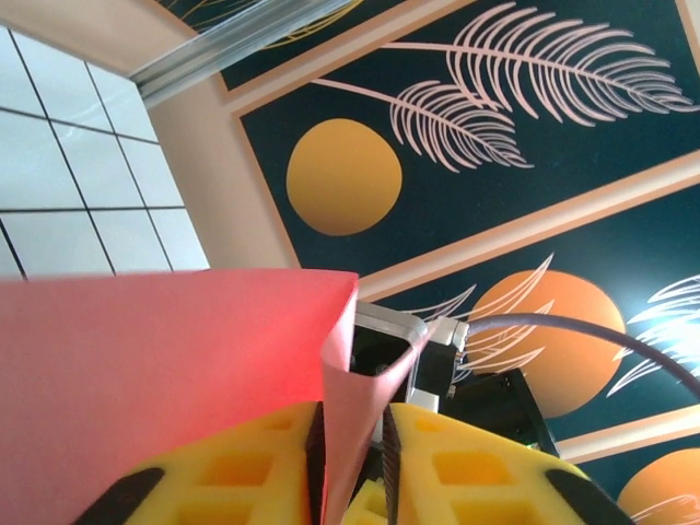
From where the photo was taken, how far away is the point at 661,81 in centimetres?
57.3

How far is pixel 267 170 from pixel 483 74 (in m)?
0.352

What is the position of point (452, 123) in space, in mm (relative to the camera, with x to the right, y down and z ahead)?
(153, -208, 632)

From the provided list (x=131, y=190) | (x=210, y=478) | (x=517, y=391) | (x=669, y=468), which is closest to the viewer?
(x=210, y=478)

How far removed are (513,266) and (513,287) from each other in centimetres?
3.1

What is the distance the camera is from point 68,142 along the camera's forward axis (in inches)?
18.10

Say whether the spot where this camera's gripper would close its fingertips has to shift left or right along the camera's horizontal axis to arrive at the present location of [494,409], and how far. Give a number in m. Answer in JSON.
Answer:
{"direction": "right", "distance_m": 0.088}

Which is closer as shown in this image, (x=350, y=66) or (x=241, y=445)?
(x=241, y=445)

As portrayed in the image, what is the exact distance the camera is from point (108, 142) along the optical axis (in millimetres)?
524

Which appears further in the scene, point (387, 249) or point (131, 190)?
point (387, 249)

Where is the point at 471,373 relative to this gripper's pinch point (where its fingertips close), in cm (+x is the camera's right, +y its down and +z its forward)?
(19.2, 13.5, 57.9)

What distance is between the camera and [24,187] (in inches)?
15.27

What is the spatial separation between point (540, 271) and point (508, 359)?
0.142 meters

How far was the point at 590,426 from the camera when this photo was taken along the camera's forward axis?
656mm

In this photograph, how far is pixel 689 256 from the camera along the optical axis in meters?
0.594

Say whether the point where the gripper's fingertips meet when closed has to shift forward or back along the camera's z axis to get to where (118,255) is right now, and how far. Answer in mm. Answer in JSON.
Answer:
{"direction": "forward", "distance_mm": 378}

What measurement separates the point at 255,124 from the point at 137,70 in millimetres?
188

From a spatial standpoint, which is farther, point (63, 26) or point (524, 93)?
point (524, 93)

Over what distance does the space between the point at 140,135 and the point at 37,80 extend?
153 mm

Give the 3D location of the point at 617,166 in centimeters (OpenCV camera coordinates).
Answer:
(37.4, -13.7, 59.6)

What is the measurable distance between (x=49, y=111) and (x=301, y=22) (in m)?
0.368

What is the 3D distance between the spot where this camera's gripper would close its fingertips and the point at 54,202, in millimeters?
439

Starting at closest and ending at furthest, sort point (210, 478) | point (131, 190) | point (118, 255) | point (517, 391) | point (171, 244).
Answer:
point (210, 478) < point (517, 391) < point (118, 255) < point (131, 190) < point (171, 244)

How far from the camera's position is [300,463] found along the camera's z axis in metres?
0.066

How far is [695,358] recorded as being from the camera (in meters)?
0.610

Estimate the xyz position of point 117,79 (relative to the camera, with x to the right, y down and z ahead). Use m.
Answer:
(-0.317, -0.256, 0.590)

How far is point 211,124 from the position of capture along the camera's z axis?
2.264ft
